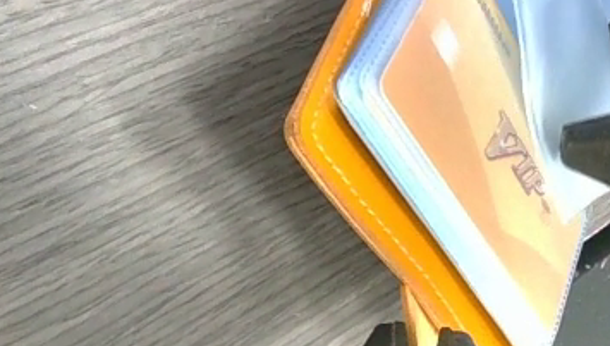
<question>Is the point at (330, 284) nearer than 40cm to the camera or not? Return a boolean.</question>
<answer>true</answer>
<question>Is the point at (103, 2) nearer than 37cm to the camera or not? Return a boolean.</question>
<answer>true</answer>
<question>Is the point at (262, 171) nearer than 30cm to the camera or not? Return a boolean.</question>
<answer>true</answer>
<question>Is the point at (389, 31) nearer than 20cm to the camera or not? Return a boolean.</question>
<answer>true</answer>
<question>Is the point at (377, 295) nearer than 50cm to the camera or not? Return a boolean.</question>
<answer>true</answer>
